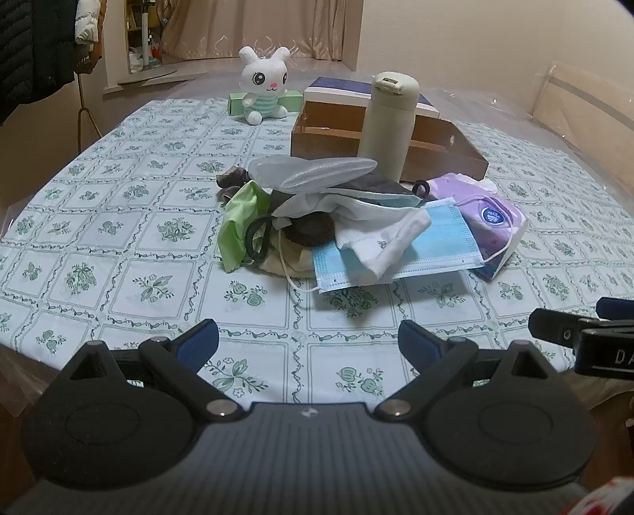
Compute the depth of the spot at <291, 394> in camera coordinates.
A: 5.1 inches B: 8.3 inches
B
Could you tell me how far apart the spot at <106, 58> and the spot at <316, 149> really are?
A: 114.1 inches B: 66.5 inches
B
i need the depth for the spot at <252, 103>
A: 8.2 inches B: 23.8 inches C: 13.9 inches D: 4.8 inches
B
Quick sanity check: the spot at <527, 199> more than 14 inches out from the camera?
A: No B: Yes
B
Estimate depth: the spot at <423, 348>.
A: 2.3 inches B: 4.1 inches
B
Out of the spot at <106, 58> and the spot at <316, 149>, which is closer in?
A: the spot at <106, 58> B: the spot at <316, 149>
B
